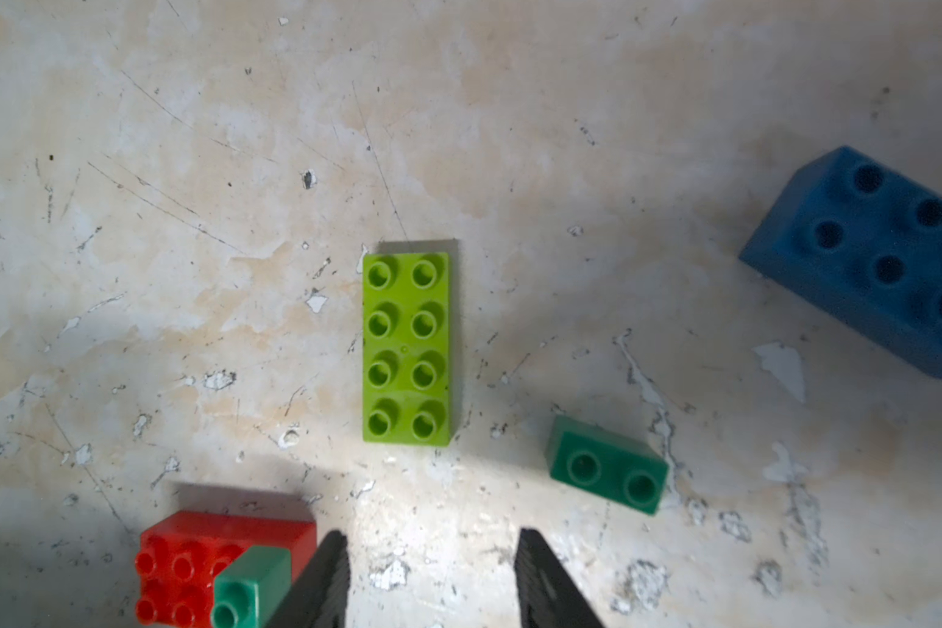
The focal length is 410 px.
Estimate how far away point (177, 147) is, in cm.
17.5
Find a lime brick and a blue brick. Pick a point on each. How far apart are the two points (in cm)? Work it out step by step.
Lime brick: pixel (406, 347), depth ≈ 14.3 cm
Blue brick: pixel (880, 266), depth ≈ 11.0 cm
Offset across the image ≈ 13.0 cm
Depth offset = 14.3 − 11.0 = 3.3 cm
Distance = √(offset across the image² + depth offset²) = √(13.0² + 3.3²) = 13.4 cm
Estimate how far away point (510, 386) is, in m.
0.15
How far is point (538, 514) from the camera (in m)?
0.14
